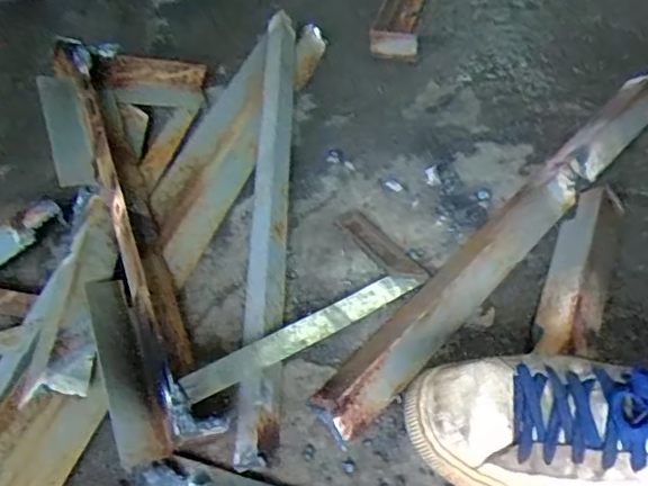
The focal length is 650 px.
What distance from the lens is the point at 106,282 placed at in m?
0.594

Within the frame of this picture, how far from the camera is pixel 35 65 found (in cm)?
92.3

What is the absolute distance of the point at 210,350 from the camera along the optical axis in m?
0.592

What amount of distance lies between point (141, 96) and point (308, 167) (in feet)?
0.758

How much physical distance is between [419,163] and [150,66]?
1.161 feet

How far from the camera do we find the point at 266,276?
0.600 metres

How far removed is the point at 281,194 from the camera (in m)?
0.684

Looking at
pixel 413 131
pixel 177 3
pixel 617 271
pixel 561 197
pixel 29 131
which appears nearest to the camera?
pixel 617 271

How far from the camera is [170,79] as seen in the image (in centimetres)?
81.9

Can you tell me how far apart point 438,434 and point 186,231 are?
13.85 inches

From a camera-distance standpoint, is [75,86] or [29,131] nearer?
[75,86]

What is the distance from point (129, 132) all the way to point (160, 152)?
1.64 inches

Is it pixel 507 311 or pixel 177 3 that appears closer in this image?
pixel 507 311

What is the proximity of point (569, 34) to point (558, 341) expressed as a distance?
19.74 inches

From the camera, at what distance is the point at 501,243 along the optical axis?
62.4 centimetres

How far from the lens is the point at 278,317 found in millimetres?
590

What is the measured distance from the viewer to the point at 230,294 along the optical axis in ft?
2.088

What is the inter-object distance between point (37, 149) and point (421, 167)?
0.488m

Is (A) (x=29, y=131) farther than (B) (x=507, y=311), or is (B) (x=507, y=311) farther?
(A) (x=29, y=131)

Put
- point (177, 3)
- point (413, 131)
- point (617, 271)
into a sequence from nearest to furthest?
point (617, 271)
point (413, 131)
point (177, 3)

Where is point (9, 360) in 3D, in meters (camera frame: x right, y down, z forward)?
(-0.289, 0.108, 0.599)

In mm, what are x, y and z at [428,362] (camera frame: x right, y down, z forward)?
(90, 103, 562)

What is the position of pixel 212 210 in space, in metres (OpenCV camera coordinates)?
(-0.118, -0.034, 0.690)
